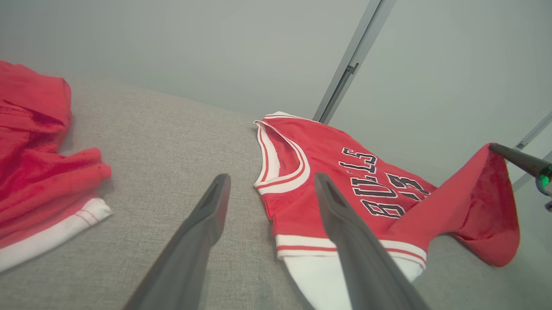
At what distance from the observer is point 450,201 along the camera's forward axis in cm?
26.2

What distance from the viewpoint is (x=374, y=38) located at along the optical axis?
0.608 metres

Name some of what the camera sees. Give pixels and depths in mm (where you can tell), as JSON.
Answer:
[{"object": "jersey", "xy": [344, 181], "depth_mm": 285}, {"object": "red garment", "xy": [39, 159]}]

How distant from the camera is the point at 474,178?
283mm

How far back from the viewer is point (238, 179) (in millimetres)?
229

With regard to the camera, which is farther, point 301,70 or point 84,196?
point 301,70

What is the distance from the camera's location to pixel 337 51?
0.608m

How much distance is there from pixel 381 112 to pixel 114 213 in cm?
81.2

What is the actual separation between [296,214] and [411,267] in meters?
0.115

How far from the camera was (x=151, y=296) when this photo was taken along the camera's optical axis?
2.15 inches

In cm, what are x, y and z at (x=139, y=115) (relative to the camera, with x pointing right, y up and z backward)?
(-17.6, 6.4, -26.7)

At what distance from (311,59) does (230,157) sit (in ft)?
1.601

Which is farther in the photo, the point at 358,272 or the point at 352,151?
the point at 352,151

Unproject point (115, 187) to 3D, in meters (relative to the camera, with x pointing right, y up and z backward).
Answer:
(-0.134, -0.019, -0.173)

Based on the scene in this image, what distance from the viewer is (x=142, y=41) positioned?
20.03 inches

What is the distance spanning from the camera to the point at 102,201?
157 mm

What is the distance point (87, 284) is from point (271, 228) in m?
0.134

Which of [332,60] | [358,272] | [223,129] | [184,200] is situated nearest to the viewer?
[358,272]
